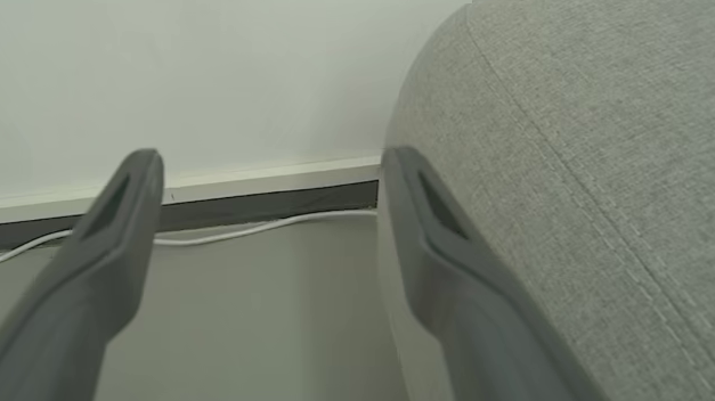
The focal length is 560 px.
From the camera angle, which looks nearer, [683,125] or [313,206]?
[683,125]

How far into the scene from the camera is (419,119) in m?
0.304

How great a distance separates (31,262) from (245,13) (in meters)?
0.342

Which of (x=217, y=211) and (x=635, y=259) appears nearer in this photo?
(x=635, y=259)

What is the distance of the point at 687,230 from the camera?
0.178m

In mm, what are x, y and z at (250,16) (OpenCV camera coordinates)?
(-87, -152, 446)

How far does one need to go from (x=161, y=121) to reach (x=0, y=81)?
0.146 m

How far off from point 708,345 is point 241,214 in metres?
0.463

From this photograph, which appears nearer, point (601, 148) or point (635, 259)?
point (635, 259)

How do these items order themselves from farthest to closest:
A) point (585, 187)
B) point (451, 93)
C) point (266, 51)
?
point (266, 51) > point (451, 93) > point (585, 187)

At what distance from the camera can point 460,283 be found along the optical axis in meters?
0.090

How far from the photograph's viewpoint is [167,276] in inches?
21.05

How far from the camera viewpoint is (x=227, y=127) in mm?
519

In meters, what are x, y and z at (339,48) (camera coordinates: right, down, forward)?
(-0.014, -0.133, 0.485)

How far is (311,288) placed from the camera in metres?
0.530

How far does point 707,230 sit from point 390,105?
0.380m

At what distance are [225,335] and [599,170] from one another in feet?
1.222

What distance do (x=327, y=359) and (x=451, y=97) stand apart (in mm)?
280

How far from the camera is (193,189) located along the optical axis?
1.789 feet

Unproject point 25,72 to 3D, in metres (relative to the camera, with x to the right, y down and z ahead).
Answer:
(-0.286, -0.108, 0.438)

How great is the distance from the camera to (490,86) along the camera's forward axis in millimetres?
256

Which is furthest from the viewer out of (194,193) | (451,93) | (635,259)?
(194,193)

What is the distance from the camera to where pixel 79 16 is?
414 mm
